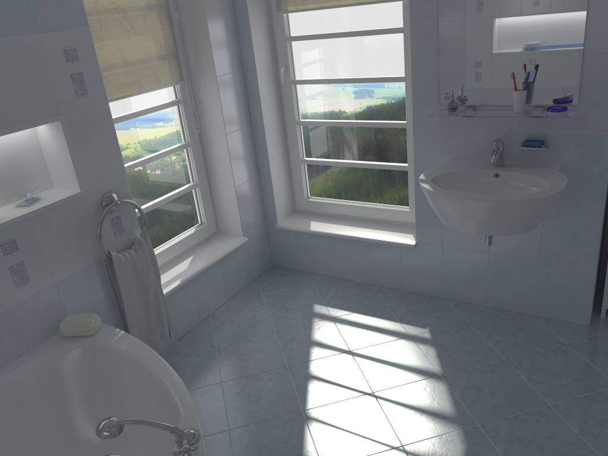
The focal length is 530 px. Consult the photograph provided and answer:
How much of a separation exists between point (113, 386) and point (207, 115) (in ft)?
5.38

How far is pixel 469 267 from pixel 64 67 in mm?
2226

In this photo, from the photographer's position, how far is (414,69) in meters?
2.64

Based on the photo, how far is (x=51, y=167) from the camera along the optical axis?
2.37 metres

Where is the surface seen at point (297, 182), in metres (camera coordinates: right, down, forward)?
(-0.05, -0.31, 3.55)

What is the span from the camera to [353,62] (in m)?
3.02

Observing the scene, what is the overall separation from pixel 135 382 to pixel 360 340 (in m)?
1.18

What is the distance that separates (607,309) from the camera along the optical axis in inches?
110

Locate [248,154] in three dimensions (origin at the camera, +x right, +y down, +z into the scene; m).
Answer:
(-0.35, -0.47, 3.32)

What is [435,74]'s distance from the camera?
2.59m

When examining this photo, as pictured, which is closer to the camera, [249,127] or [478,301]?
[478,301]

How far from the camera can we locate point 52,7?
2125 millimetres

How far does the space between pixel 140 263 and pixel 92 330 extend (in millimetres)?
433

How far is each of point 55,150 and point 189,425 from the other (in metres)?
1.35

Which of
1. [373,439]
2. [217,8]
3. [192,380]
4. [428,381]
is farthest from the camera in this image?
[217,8]

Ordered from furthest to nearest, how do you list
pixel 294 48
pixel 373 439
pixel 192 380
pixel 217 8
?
pixel 294 48 → pixel 217 8 → pixel 192 380 → pixel 373 439

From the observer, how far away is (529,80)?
7.80 ft

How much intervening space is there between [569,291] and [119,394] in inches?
86.4

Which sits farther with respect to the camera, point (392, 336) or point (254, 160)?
point (254, 160)

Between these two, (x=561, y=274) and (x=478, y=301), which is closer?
(x=561, y=274)

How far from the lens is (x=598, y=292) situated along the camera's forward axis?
295cm

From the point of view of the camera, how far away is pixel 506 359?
2.52 meters

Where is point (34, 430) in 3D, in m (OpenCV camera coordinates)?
(-1.08, 0.81, 2.10)
